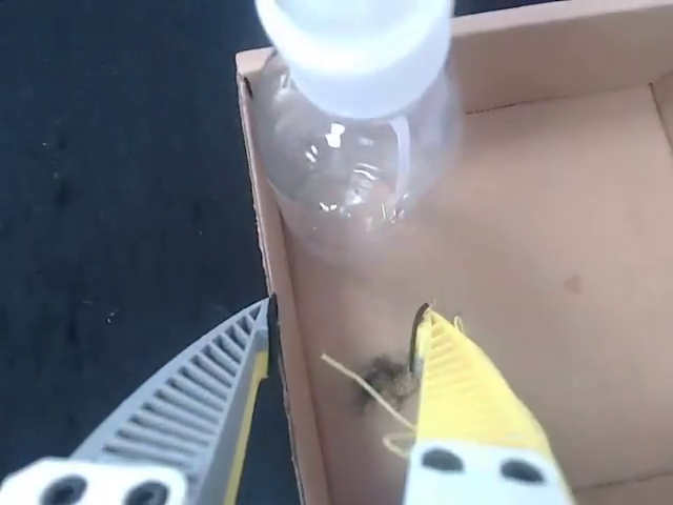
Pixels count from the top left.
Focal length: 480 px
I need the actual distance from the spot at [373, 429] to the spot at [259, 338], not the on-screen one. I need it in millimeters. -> Approx. 70mm
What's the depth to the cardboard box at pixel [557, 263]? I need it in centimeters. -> Approx. 17.1cm
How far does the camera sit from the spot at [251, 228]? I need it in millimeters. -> Approx. 172mm
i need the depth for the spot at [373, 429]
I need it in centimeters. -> Approx. 16.2cm
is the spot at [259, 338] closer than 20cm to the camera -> Yep
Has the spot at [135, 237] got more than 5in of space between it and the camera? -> Yep
